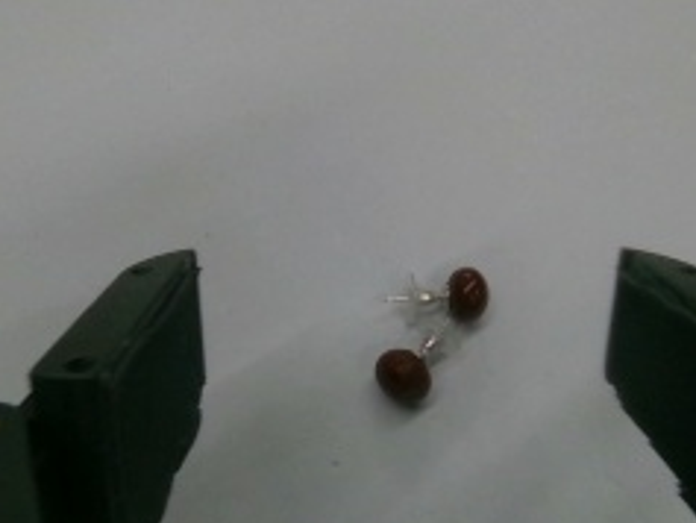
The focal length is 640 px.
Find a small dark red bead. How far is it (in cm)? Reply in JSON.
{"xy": [403, 380], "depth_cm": 12.5}
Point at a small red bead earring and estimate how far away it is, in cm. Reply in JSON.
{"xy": [465, 295], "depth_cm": 13.7}
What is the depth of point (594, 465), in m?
0.124
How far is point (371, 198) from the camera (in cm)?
15.5
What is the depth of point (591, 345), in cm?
13.8
